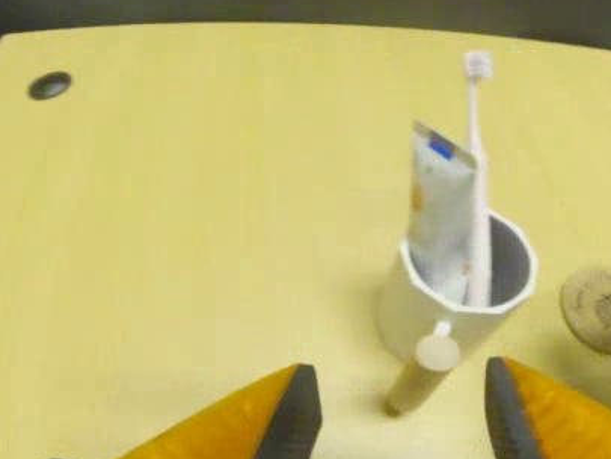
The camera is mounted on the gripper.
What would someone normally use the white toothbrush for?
Cleaning teeth
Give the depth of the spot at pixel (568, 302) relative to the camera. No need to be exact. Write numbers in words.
Three hundred ninety millimetres
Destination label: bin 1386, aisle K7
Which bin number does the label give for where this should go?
The label says it should go in bin 1386.
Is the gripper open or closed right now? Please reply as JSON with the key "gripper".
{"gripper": "open"}
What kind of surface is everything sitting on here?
Everything is on a flat, pale yellow surface that looks like a tabletop.
